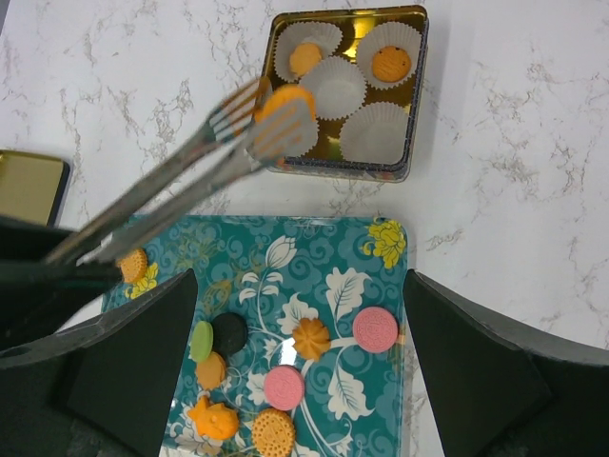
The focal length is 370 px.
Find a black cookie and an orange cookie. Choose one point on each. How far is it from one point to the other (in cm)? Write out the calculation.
Black cookie: at (229, 326), depth ~ 41.2 cm
Orange cookie: at (392, 64), depth ~ 40.4 cm
Difference across the image ~ 33.8 cm
Depth difference = 41.2 - 40.4 = 0.8 cm
Straight-line distance = sqrt(difference across the image**2 + depth difference**2) = sqrt(33.8**2 + 0.8**2) = 33.8 cm
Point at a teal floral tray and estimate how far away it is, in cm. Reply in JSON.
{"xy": [276, 271], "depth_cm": 41.9}
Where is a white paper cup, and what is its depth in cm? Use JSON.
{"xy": [401, 35], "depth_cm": 39.5}
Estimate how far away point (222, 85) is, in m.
0.493
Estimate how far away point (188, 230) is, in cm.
46.7
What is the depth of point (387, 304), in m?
0.375
